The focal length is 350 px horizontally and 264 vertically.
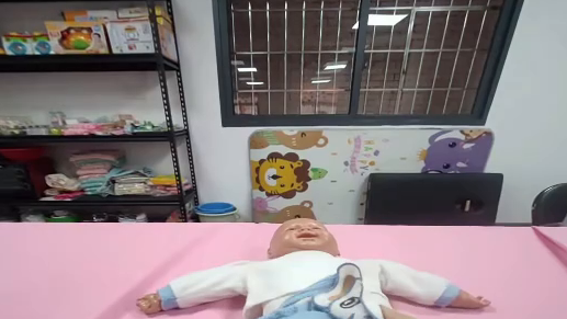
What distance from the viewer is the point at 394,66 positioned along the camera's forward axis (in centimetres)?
284.3

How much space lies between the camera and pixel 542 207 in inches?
50.24

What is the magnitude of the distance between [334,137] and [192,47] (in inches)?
42.25

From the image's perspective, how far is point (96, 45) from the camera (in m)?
2.09

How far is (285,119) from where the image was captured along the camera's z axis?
2690 mm

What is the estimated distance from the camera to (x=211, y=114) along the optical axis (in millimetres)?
2355

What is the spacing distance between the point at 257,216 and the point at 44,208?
1560 mm

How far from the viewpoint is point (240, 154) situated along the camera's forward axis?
2.37m

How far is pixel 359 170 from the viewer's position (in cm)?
244.8

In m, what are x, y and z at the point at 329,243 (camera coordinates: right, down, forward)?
(0.070, 0.165, 0.508)

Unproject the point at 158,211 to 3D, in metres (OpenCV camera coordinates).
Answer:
(-0.846, 0.455, 2.318)

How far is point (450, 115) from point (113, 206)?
7.920 ft

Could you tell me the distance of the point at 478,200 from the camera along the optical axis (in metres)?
2.61

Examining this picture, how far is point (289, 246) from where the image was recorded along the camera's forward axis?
19.65 inches

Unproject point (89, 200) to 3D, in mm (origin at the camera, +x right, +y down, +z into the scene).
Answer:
(-1329, 361, 2353)

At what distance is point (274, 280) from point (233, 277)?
6.1 cm
